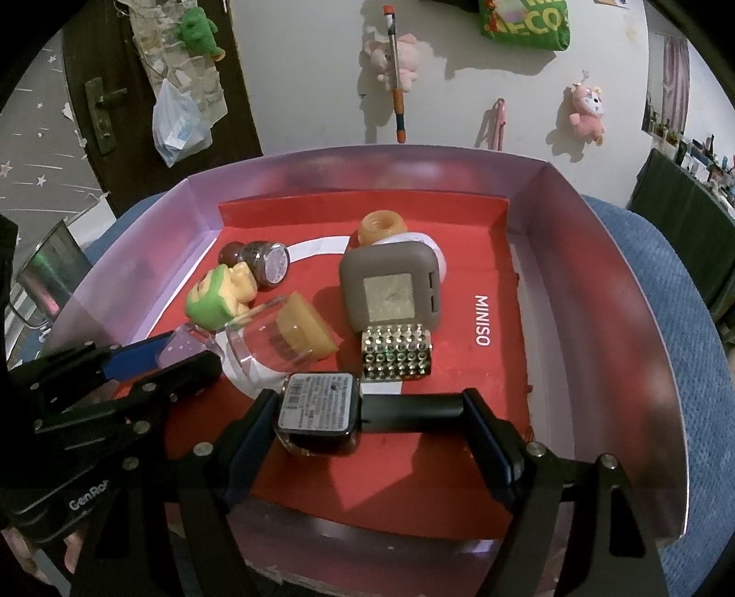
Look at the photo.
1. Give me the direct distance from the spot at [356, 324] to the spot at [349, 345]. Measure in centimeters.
I'd say 1.8 centimeters.
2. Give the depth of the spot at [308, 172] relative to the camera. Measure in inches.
Roughly 7.7 inches.
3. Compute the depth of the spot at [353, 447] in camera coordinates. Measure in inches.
Maybe 4.1 inches.
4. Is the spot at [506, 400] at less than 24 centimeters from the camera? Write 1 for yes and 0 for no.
1
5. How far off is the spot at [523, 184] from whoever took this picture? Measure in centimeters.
16.5 centimeters.
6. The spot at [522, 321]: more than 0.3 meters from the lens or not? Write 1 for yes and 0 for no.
0
